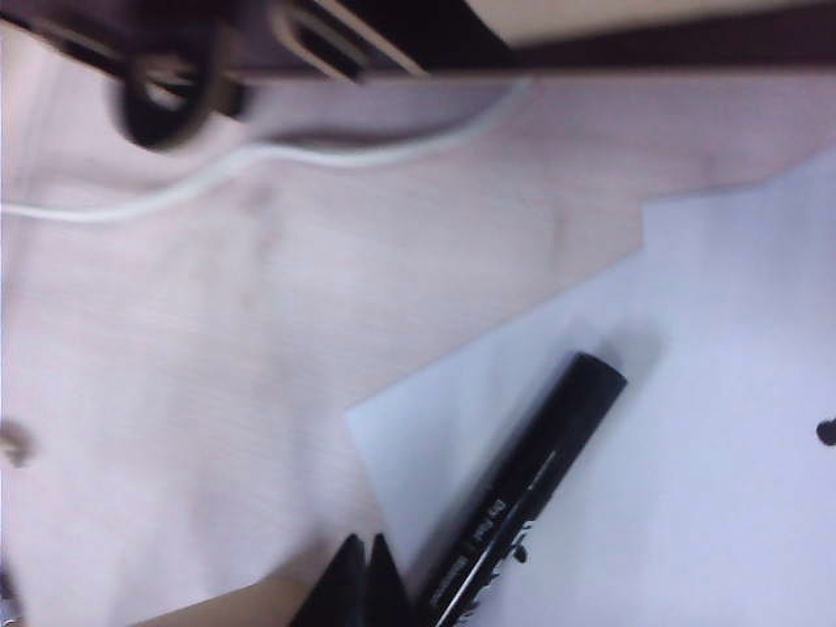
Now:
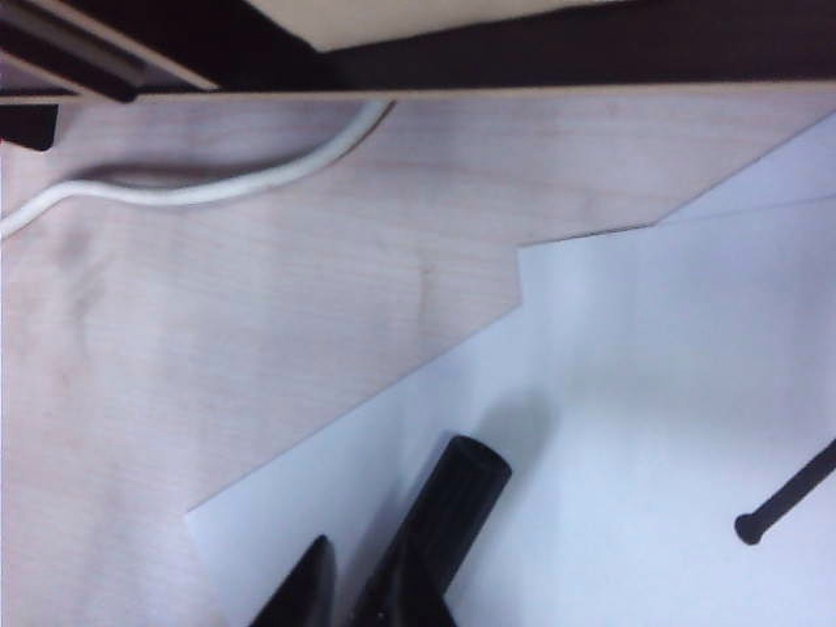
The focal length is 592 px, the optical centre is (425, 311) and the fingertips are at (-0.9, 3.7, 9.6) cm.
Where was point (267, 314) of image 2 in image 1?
[419, 255]
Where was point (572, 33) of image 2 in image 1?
[709, 33]
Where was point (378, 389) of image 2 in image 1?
[512, 316]
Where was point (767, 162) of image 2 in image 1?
out of view
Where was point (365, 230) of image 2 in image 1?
[506, 189]
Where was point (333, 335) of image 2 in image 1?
[475, 272]
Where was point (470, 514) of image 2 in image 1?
[588, 415]
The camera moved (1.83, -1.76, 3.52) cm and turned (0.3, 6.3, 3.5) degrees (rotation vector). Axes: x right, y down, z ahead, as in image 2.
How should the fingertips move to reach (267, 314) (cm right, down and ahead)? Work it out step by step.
In image 1: (419, 255)
Lens distortion: small
Corrected for the turn = (419, 255) rotated by (-0.3, -6.3, -3.5) degrees = (350, 260)
Disparity in x = 350 - 267 = 83 px
Pixels from centre = 350 - 425 = -75 px
Depth = (focal length * move right - pixels from centre * move ahead) / disparity = (592 * 1.83 - (-75) * 3.52) / 83 = (1083.36 - (-264)) / 83 = 1347.36 / 83 = 16.2 cm
Right of the camera = (x - centre x) * depth / focal length = (267 - 425) * 16.2 / 592 = -4.3 cm
Down from the camera = (y - centre y) * depth / focal length = (314 - 311) * 16.2 / 592 = 0.1 cm
From the fingertips = (right, down, depth) - fingertips = (-4.3, 0.1, 16.2) - (-0.9, 3.7, 9.6) = (-3.4, -3.6, 6.6) cm
Between the fingers? no
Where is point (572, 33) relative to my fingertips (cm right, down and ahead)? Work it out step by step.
In image 1: (709, 33)
Lens distortion: small
Corrected for the turn = (709, 33) rotated by (-0.3, -6.3, -3.5) degrees = (616, 35)
Disparity in x = 616 - 572 = 44 px
Pixels from centre = 616 - 425 = 191 px
Depth = (focal length * move right - pixels from centre * move ahead) / disparity = (592 * 1.83 - 191 * 3.52) / 44 = (1083.36 - 672.32) / 44 = 411.04 / 44 = 9.3 cm
Right of the camera = (x - centre x) * depth / focal length = (572 - 425) * 9.3 / 592 = 2.3 cm
Down from the camera = (y - centre y) * depth / focal length = (33 - 311) * 9.3 / 592 = -4.4 cm
From the fingertips = (right, down, depth) - fingertips = (2.3, -4.4, 9.3) - (-0.9, 3.7, 9.6) = (3.2, -8.1, -0.3) cm
Between the fingers? no
